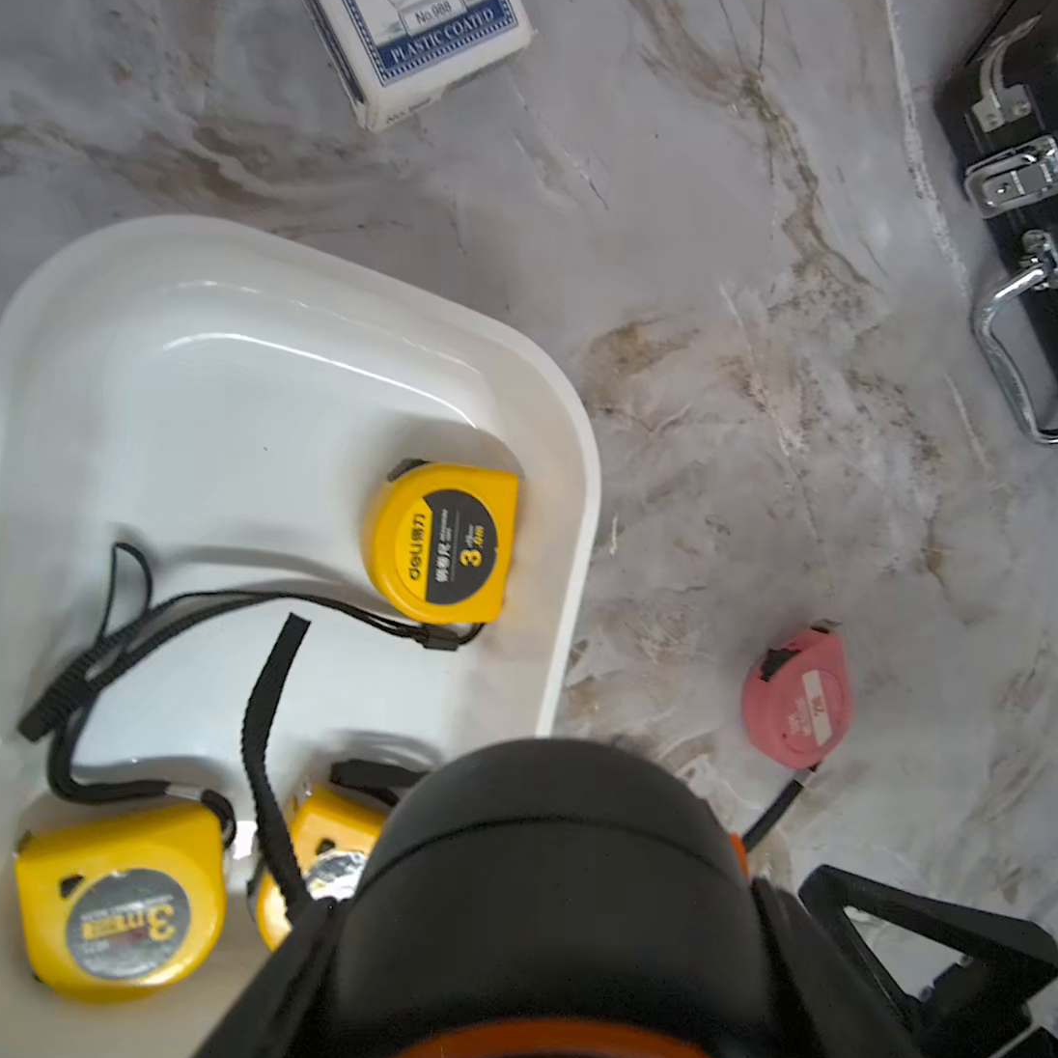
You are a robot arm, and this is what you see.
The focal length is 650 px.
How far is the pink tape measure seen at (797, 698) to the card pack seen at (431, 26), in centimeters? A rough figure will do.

30

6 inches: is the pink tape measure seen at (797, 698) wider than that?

no

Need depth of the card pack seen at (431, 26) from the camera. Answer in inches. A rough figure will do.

9

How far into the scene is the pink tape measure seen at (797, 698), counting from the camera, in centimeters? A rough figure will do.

33

